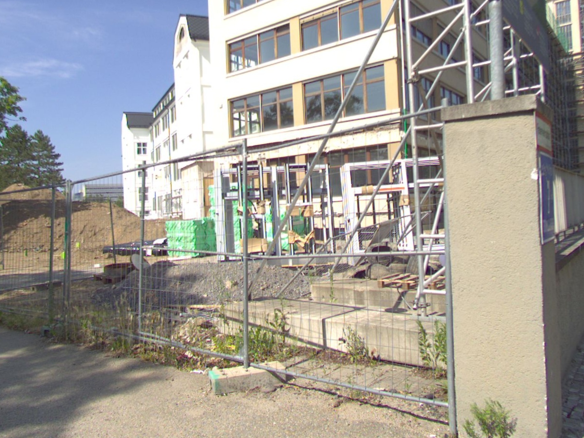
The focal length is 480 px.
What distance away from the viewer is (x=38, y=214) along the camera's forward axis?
76.4 ft

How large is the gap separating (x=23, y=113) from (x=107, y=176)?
2297cm

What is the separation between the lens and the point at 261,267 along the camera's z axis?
29.7 feet

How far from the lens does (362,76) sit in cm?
486

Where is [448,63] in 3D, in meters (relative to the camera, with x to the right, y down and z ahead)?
(1.39, -1.36, 4.33)

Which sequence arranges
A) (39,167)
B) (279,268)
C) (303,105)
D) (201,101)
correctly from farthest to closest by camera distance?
(39,167)
(201,101)
(303,105)
(279,268)

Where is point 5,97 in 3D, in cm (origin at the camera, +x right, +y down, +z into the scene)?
(-1525, -625, 2418)

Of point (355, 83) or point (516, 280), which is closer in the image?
point (355, 83)

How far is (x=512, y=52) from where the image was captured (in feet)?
9.53

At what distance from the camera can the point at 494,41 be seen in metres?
2.91

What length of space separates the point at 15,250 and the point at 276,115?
2080 cm

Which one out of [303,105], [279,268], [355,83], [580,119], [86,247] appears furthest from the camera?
[580,119]

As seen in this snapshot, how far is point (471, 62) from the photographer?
164 inches

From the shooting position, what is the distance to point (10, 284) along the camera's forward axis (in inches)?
488

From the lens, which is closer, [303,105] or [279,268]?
[279,268]

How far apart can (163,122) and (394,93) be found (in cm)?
5500

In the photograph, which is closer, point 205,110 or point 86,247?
point 86,247

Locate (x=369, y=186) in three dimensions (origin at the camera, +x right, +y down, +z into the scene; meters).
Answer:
(1.87, -0.78, 11.80)

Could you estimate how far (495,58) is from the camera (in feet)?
9.81

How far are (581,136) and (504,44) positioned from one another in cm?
7338

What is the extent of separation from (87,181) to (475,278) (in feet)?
18.0

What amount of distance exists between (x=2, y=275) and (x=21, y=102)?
43.8 ft

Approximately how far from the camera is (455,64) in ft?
14.1
